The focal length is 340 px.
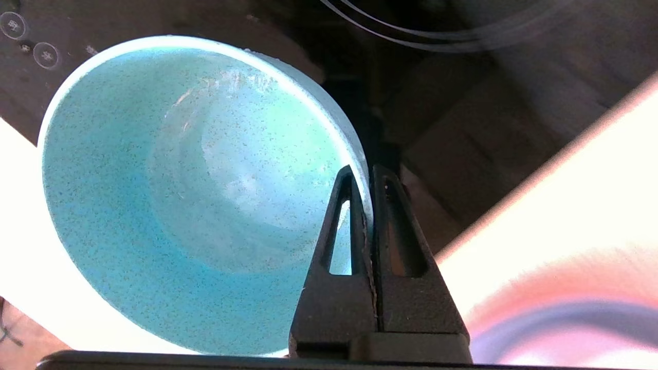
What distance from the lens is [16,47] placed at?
0.550 feet

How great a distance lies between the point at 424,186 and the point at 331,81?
0.256 feet

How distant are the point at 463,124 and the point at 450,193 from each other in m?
0.040

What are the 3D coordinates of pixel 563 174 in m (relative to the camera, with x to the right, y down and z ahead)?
(0.134, -0.008, 0.190)

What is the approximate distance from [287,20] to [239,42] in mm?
27

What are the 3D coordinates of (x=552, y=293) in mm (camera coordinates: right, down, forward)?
(139, 65, 206)

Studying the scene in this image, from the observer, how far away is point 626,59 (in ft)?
0.573

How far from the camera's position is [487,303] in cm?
20.6

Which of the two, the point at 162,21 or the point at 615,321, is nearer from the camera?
the point at 162,21

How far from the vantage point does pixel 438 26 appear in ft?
0.556

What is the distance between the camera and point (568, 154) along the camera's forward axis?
0.188 m

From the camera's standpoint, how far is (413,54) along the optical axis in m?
0.173

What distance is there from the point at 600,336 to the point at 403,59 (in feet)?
0.725

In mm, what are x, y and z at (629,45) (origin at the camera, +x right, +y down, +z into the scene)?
(156, -74, 172)

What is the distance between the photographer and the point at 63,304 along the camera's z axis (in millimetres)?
211

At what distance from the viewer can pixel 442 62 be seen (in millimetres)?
175

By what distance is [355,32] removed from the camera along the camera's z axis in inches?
6.64

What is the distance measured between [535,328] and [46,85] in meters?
0.319
